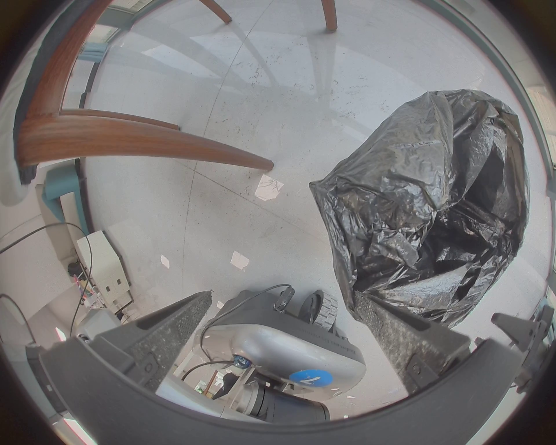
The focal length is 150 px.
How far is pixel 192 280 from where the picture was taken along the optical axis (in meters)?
0.67

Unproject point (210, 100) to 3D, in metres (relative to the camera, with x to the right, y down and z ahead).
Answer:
(-0.199, -0.364, 0.350)

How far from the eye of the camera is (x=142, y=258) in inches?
33.02

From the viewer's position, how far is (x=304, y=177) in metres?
0.36

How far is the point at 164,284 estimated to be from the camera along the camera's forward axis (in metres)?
0.83

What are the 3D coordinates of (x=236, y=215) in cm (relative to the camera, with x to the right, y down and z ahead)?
(-12.8, -2.2, 45.7)

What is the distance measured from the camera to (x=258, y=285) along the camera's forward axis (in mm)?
531

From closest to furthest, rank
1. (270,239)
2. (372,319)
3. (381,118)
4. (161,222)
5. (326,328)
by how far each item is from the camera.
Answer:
(372,319)
(381,118)
(326,328)
(270,239)
(161,222)

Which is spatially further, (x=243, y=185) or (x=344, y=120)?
(x=243, y=185)

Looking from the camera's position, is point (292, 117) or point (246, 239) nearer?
point (292, 117)

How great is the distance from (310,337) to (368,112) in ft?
1.68

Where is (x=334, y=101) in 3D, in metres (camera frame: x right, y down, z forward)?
(0.129, -0.276, 0.275)

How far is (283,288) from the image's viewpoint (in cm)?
49.4

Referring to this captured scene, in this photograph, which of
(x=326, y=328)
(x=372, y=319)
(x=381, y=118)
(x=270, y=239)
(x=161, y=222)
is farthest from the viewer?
(x=161, y=222)

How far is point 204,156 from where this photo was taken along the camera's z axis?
0.521 ft

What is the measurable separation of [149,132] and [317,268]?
0.46 metres

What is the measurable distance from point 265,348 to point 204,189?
1.572 feet

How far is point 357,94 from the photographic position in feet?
0.83

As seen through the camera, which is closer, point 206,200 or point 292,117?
point 292,117

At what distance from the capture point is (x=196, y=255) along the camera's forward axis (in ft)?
1.94

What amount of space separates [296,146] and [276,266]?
355mm

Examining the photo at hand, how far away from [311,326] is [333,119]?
18.88 inches

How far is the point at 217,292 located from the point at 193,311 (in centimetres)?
66.0
